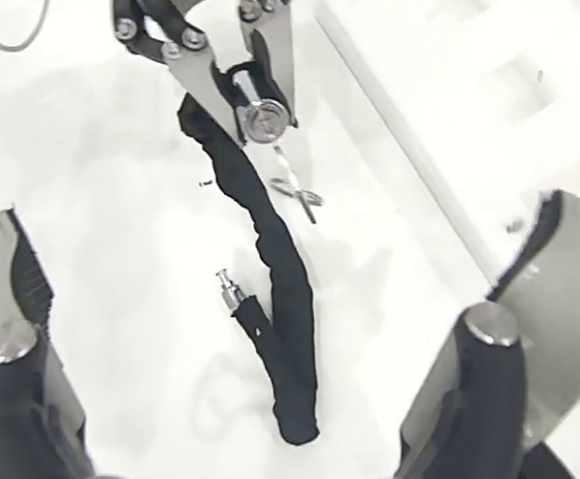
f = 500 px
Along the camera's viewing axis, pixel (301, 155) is 44 cm out.
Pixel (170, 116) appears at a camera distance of 45 cm.
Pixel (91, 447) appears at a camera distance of 43 cm.
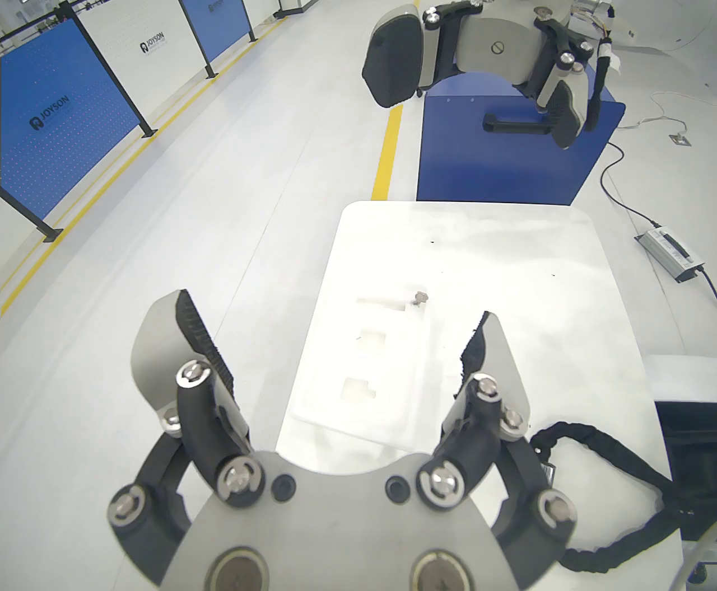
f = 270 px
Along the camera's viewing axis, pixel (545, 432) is 38 cm out.
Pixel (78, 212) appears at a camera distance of 213 cm.
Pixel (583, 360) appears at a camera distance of 44 cm.
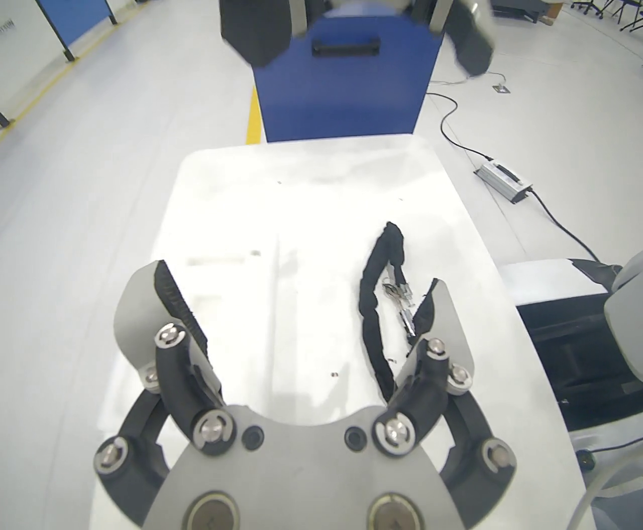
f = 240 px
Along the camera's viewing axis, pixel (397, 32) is 45 cm out.
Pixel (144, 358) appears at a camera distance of 8 cm.
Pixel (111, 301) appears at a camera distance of 105 cm.
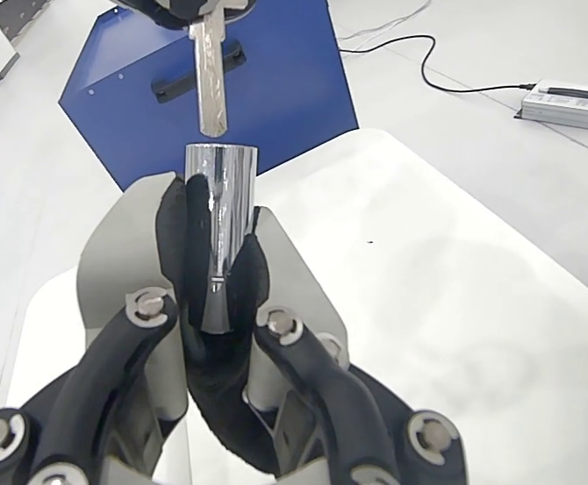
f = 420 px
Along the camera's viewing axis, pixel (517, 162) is 135 cm out.
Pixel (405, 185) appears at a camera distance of 53 cm.
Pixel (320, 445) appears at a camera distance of 7 cm.
